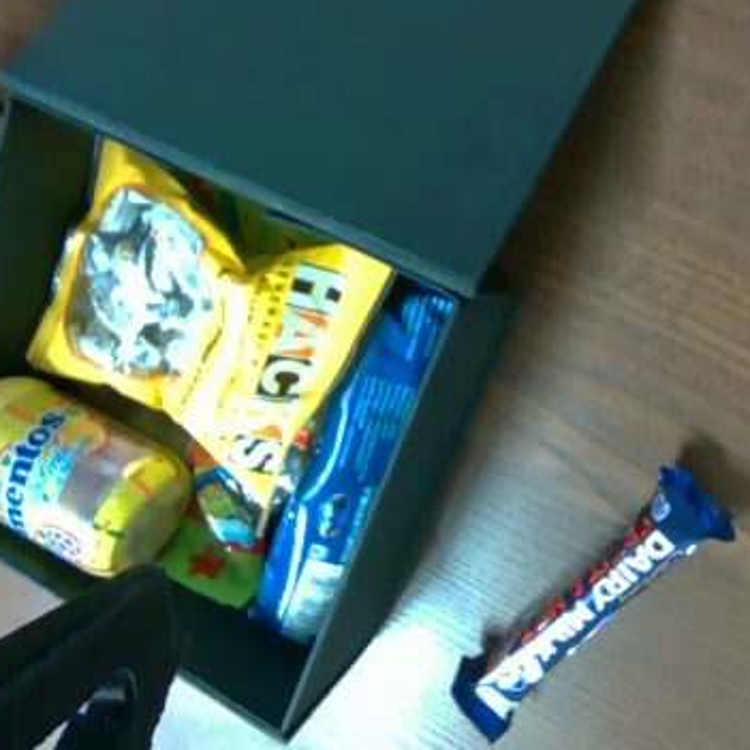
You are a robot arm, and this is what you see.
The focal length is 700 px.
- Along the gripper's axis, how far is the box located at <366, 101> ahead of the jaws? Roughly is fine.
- 18 centimetres.
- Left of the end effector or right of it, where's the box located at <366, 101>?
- Left.
